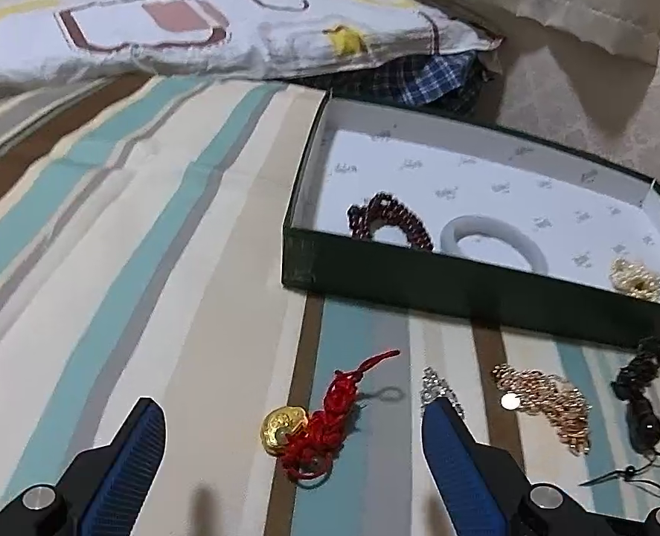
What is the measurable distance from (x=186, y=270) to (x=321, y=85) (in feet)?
2.056

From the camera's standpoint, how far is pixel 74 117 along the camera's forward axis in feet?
1.174

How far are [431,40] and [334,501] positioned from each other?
923 mm

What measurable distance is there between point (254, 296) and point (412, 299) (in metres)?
0.075

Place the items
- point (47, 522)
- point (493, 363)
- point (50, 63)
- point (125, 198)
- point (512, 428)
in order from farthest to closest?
point (50, 63) → point (125, 198) → point (493, 363) → point (512, 428) → point (47, 522)

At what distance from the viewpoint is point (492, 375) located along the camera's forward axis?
196mm

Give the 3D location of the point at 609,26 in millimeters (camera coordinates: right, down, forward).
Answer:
(553, -474, 679)

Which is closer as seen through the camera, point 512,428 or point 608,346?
point 512,428

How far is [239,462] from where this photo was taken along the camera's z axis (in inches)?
5.82

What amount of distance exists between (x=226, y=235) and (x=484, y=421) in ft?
0.531

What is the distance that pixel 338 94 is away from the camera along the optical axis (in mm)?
366

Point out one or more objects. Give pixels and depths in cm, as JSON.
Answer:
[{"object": "red knot charm", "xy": [321, 425], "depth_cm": 15.4}, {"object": "striped bed", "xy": [35, 288], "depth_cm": 19.3}]

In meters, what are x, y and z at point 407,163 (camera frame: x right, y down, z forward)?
(0.061, -0.081, 0.350)

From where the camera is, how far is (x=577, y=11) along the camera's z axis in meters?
0.737

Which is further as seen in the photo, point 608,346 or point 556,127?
point 556,127

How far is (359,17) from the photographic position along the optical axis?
792 mm

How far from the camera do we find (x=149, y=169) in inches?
11.37

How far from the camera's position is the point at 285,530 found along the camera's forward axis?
0.431ft
